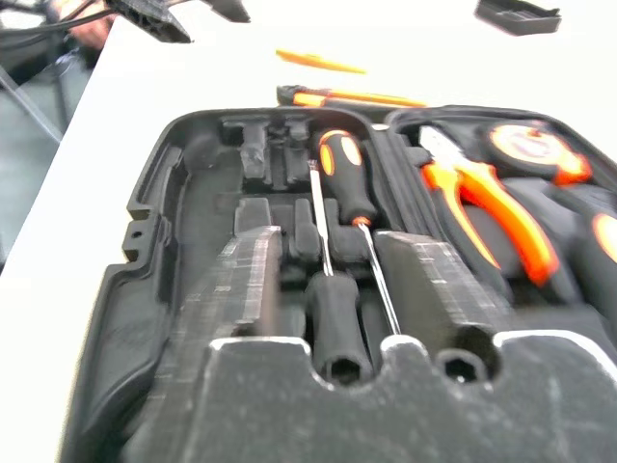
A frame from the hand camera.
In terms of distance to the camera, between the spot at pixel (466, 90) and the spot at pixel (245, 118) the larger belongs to the spot at pixel (466, 90).
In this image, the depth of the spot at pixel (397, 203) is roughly 20.1 centimetres.
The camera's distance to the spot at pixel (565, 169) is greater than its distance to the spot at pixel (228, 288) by 16.5 centimetres.
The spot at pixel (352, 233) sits 19.1 centimetres from the camera.
